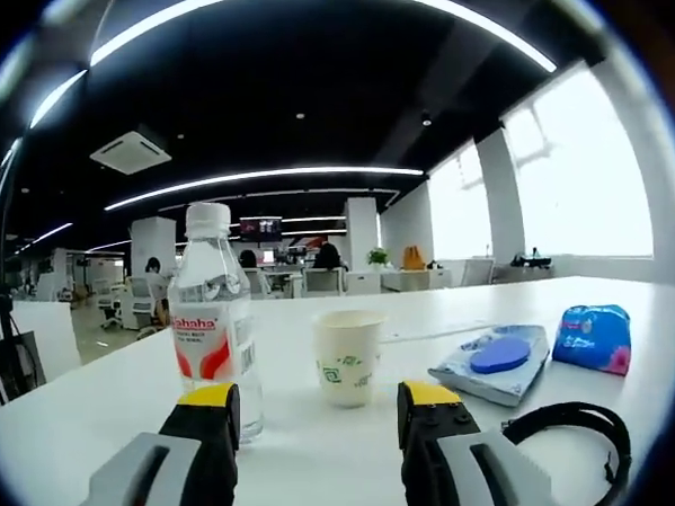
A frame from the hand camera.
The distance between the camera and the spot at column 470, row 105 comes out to 2.43 m.
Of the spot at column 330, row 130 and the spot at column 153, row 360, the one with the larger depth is the spot at column 330, row 130.
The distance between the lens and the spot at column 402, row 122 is 3.04 m.
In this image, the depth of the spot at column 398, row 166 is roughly 4.50 m.
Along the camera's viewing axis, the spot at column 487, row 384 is 0.17 m out.
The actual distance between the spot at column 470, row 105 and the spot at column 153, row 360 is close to 3.74 m.
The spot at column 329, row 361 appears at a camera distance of 0.19 m.
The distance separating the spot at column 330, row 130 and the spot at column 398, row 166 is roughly 1.83 m.
